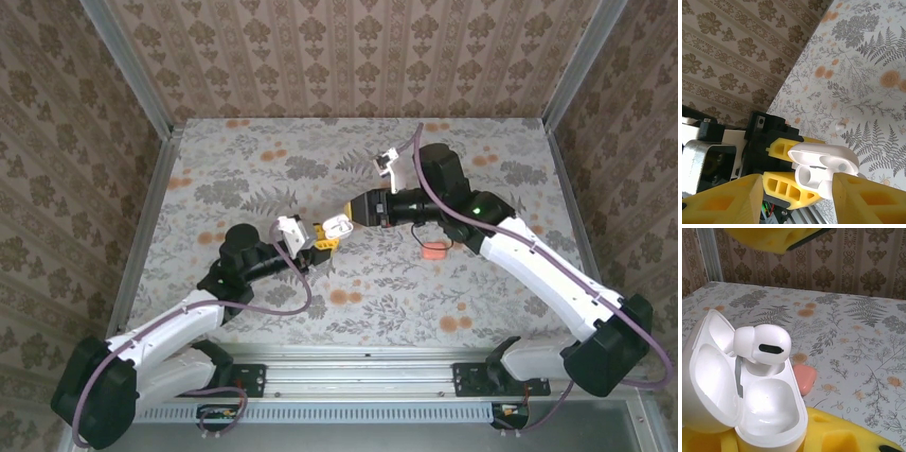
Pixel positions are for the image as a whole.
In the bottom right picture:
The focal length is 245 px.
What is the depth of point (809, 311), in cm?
61.3
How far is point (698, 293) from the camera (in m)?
0.790
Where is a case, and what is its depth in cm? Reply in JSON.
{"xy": [720, 387], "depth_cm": 6.6}
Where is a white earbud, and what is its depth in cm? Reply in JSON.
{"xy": [761, 346], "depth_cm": 8.6}
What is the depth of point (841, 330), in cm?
53.0
